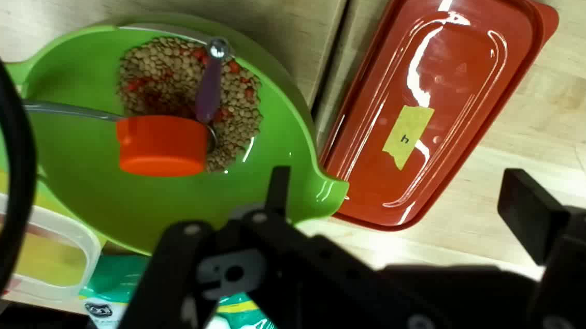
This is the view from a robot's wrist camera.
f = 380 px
(1) With pixel x increasing to the right, is the image centre's x minus the red lid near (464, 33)'s x-coordinate negative or positive?
A) positive
B) negative
Solution: B)
(2) To hide the red lid, which half of the photo should you cover, the left or right?
A) right
B) left
Solution: A)
